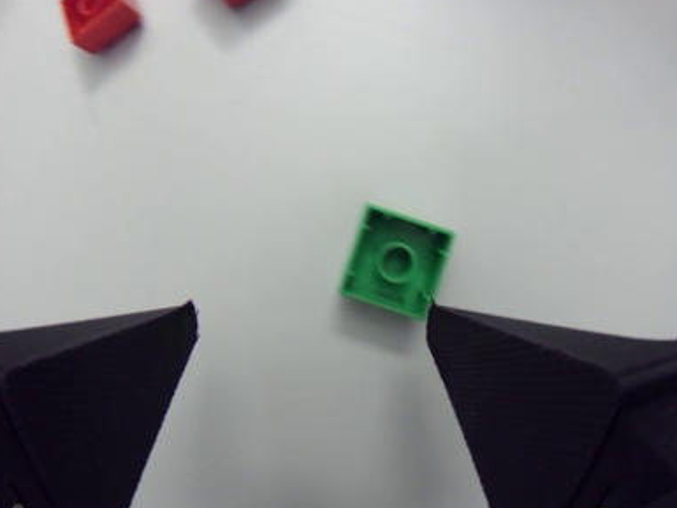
[INFO] depth at the green brick near (393, 259) (centimetres): 15.0
[INFO] sensor-to-point at (25, 227) distance (centimetres): 16.4
[INFO] d(the point at (25, 227), the green brick near (393, 259)) (centimetres): 18.7
[INFO] Distance (the point at (514, 486), the point at (378, 422)) (centimetres): 10.1
[INFO] camera-to-point at (500, 181) distance (centimetres): 14.8
